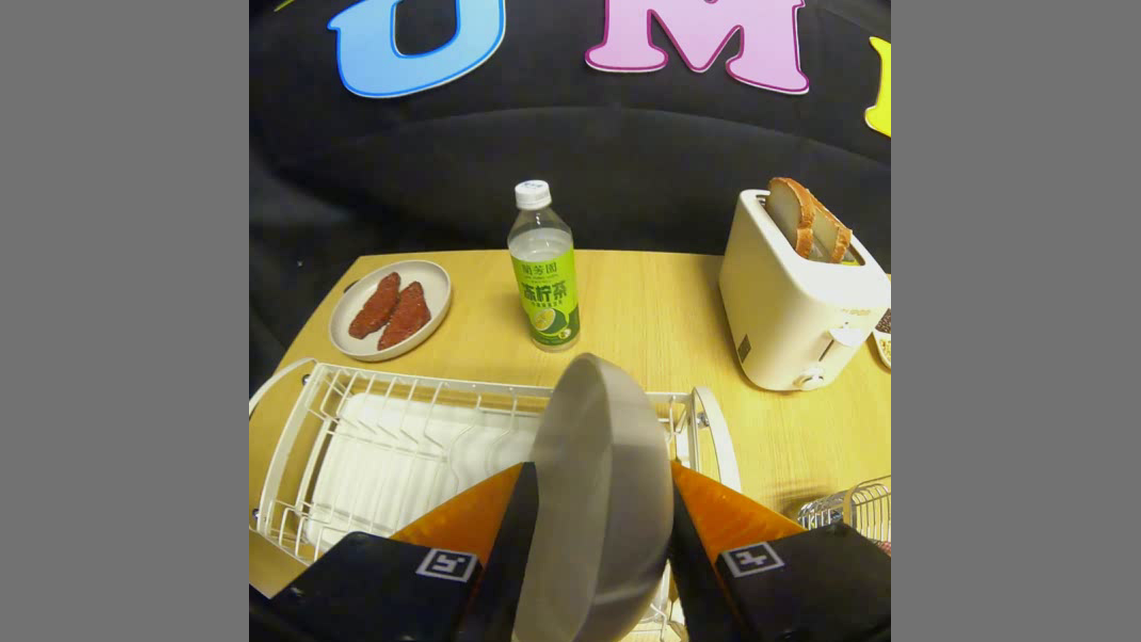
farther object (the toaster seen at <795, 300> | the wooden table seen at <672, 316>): the wooden table
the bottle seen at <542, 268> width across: 57 mm
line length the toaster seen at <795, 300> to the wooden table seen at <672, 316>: 181 mm
